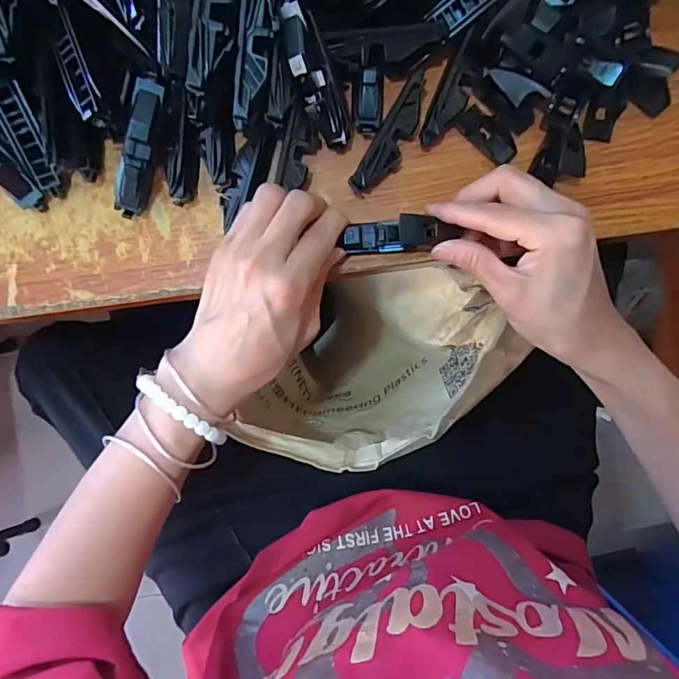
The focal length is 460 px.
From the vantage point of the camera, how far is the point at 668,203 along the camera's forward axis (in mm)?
297

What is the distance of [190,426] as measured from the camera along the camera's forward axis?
0.822 feet

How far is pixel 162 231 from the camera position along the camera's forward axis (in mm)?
295

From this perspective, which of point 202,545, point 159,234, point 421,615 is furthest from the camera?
point 202,545

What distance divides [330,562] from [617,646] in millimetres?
180

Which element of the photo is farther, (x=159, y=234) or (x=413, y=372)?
(x=413, y=372)

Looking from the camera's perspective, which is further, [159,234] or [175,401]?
[159,234]

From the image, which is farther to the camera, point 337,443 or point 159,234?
point 337,443

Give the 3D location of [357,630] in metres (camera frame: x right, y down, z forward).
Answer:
(0.009, 0.145, 0.227)

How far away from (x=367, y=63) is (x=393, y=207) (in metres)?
0.08

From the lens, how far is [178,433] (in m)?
0.26

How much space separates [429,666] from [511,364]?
240 mm

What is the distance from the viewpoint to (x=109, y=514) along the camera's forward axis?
26.0 centimetres

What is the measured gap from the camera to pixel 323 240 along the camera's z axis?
0.839 ft

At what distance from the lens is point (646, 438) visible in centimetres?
26.6

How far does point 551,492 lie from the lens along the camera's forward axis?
1.449 ft

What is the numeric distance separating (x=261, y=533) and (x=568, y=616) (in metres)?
0.24

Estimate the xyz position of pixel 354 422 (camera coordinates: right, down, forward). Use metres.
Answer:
(0.017, 0.092, 0.505)

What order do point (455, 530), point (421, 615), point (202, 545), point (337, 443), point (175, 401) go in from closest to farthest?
point (421, 615) → point (175, 401) → point (455, 530) → point (202, 545) → point (337, 443)

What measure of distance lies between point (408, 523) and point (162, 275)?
0.25 m

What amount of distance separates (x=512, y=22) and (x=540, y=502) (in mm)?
399

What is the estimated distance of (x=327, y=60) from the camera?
261mm

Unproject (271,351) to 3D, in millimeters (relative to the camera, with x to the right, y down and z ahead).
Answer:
(-37, 7, 249)
